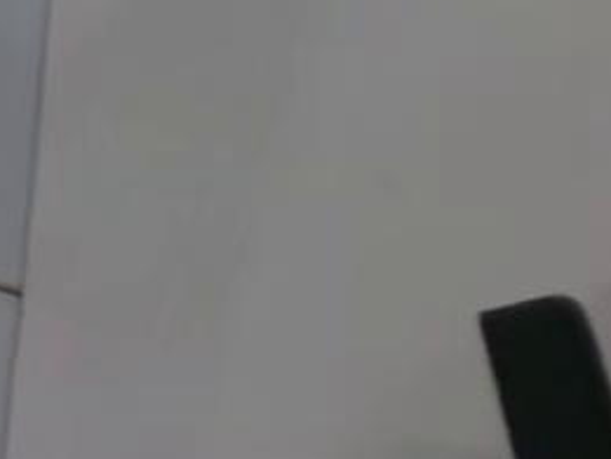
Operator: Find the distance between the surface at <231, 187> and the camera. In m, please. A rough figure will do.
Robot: 0.44 metres
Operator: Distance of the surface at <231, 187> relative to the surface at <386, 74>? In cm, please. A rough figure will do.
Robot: 7 centimetres
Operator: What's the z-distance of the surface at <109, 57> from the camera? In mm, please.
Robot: 545 millimetres
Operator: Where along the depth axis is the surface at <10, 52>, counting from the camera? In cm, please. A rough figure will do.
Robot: 56 centimetres
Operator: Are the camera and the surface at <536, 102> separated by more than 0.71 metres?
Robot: no
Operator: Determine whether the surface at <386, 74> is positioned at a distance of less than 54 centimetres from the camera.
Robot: yes
